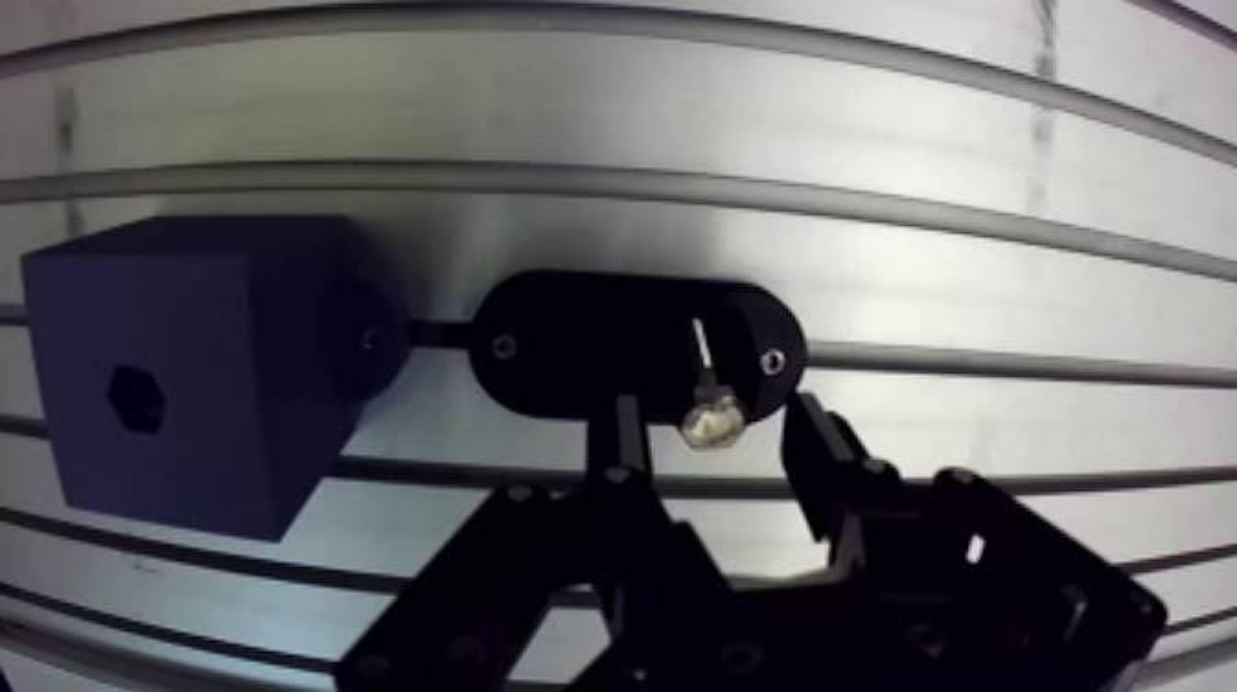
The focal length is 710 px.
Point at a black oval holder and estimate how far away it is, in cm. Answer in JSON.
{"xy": [569, 346], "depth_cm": 21.0}
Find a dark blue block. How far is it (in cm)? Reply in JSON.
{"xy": [203, 359], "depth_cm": 14.8}
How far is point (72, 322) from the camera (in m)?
0.145
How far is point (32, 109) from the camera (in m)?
0.192
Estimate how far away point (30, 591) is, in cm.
26.1
